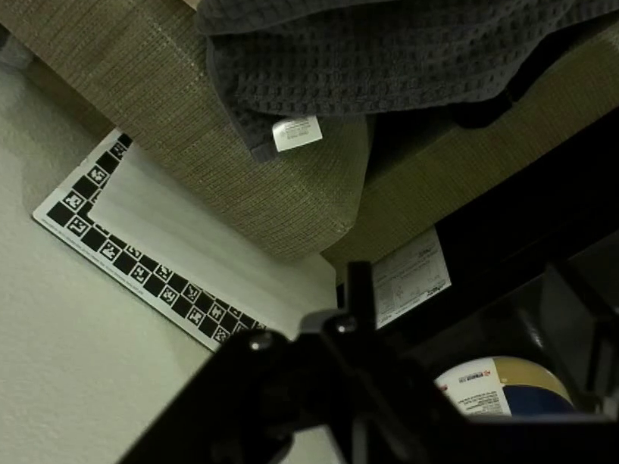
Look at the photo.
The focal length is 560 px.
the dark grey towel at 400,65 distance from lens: 0.47 meters.
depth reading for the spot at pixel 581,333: 0.13 meters.
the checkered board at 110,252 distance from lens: 0.61 meters.
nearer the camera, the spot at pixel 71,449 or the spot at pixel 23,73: The spot at pixel 71,449.
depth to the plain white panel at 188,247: 0.59 meters.
